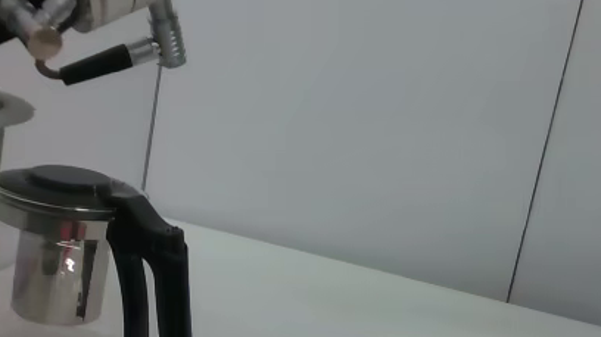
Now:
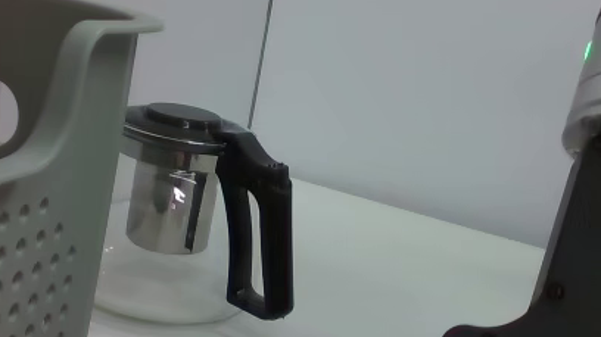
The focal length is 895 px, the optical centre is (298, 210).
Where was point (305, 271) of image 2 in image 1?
[207, 328]
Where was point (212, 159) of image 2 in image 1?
[102, 226]
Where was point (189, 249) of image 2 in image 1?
[81, 318]
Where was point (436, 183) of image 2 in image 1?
[337, 224]
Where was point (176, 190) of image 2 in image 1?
[64, 259]
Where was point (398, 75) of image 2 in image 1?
[295, 118]
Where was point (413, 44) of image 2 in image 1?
[308, 87]
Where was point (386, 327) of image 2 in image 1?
out of view
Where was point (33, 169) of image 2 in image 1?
out of view
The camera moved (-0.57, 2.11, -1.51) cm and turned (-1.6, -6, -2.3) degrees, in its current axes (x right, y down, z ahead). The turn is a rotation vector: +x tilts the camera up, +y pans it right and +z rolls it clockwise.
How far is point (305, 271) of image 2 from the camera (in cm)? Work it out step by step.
Match in image 1: (207, 328)
Lens distortion: small
With the camera's turn undone = (207, 328) rotated by (1.6, 6, 2.3) degrees = (297, 300)
Disparity in y = 300 - 271 = 29 px
Pixels from centre = 300 - 210 = 90 px
Depth = (focal length · move down - pixels from centre · move ahead) / disparity = (895 · 2.11 - 90 · (-1.51)) / 29 = (1888.45 - (-135.9)) / 29 = 2024.35 / 29 = 69.8 cm
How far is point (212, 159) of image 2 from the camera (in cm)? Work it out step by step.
Match in image 1: (102, 226)
Lens distortion: small
With the camera's turn undone = (102, 226) rotated by (1.6, 6, 2.3) degrees = (198, 195)
Disparity in y = 195 - 159 = 36 px
Pixels from centre = 195 - 210 = -15 px
Depth = (focal length · move down - pixels from centre · move ahead) / disparity = (895 · 2.11 - (-15) · (-1.51)) / 36 = (1888.45 - 22.65) / 36 = 1865.8 / 36 = 51.8 cm
